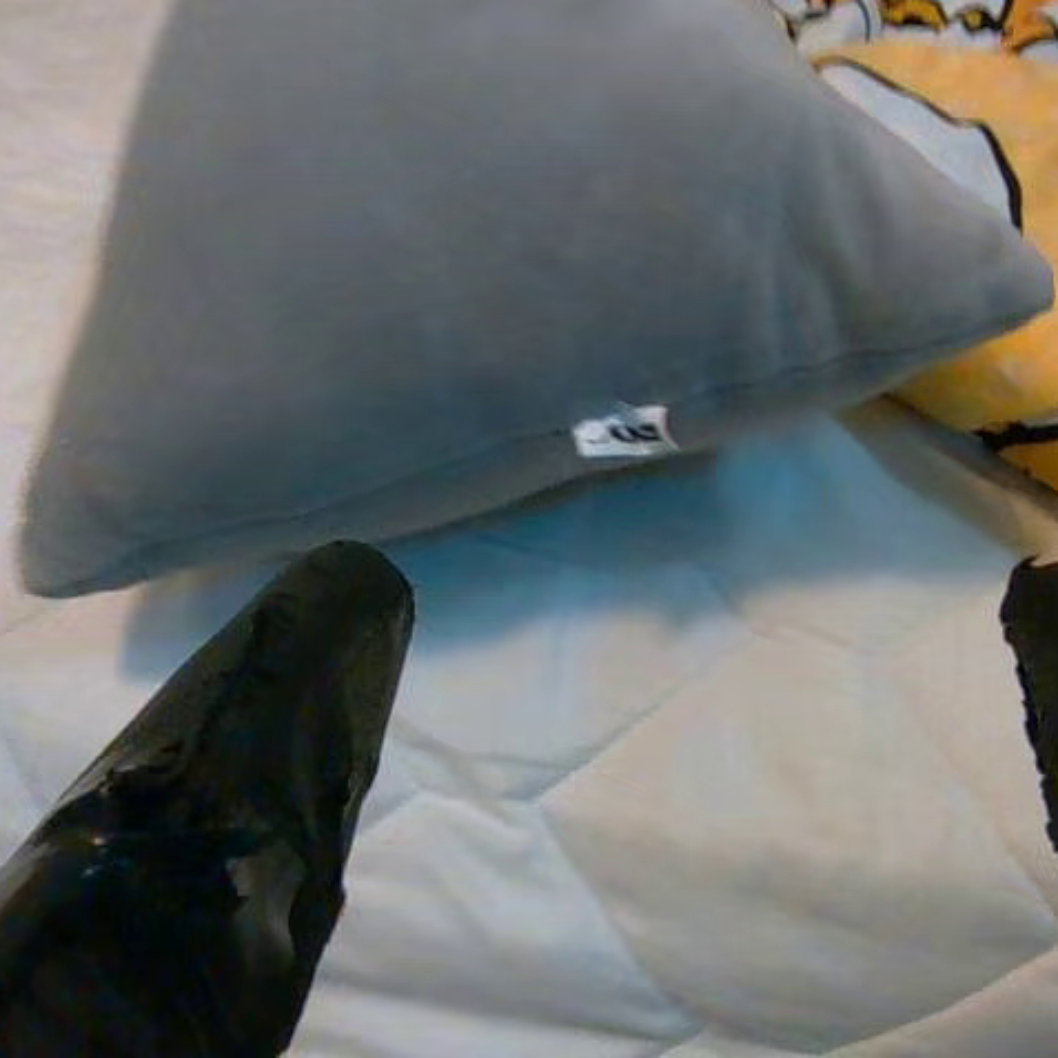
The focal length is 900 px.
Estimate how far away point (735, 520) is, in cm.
30.0
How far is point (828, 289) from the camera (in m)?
0.210
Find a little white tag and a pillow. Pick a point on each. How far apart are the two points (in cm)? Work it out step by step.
Little white tag: at (637, 431), depth ≈ 22.4 cm
Pillow: at (451, 258), depth ≈ 20.4 cm
Offset across the image ≈ 5.6 cm
Depth offset = 22.4 - 20.4 = 2.0 cm
Total distance = √(offset across the image² + depth offset²) = √(5.6² + 2.0²) = 5.9 cm
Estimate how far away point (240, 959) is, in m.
0.063
